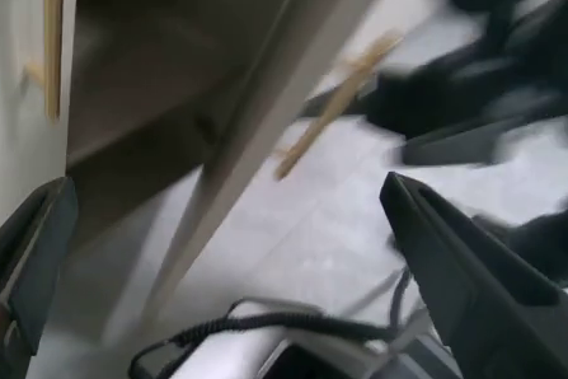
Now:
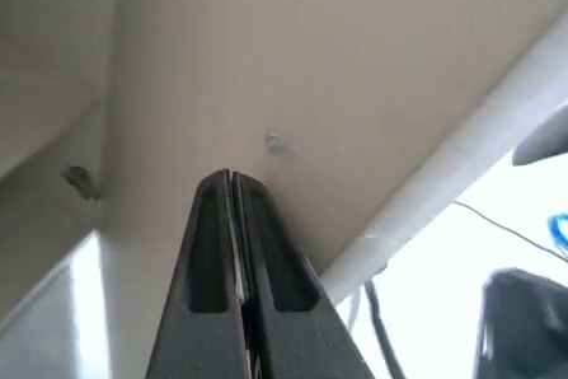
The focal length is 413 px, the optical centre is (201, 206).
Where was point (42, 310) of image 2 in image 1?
[149, 216]
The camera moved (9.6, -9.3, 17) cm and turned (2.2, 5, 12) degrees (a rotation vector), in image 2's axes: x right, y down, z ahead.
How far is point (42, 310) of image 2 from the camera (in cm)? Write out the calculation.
Match in image 1: (149, 216)
Lens distortion: small
Without the rotation = (149, 216) rotated by (-2.2, -5, -12) degrees = (117, 247)
Disparity in x = 117 − 42 = 75 px
Pixels from centre = 117 − 201 = -84 px
Depth = (focal length × move right − pixels from centre × move ahead) / disparity = (413 × 9.6 − (-84) × 17) / 75 = (3964.8 − (-1428)) / 75 = 5392.8 / 75 = 71.9 cm
